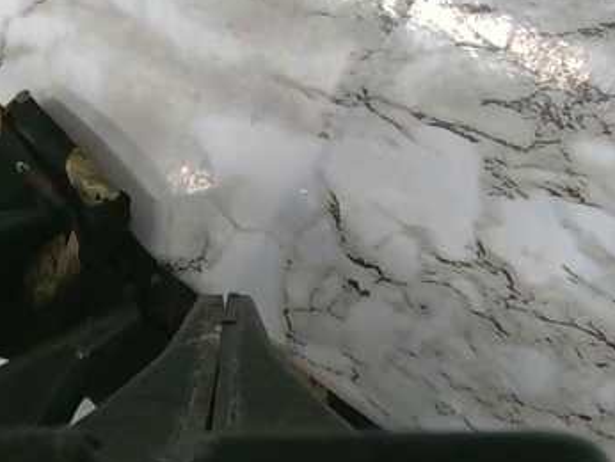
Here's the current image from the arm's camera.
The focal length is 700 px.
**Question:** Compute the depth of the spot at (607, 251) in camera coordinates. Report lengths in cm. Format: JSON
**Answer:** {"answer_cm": 16.1}

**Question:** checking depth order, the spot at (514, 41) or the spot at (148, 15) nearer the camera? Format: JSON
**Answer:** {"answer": "spot at (514, 41)"}

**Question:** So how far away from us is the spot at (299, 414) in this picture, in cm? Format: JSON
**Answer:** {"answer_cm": 8.5}

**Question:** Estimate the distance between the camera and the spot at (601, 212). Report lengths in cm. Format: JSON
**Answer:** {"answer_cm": 16.1}

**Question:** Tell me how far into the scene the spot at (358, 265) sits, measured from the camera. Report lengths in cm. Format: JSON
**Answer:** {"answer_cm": 18.5}

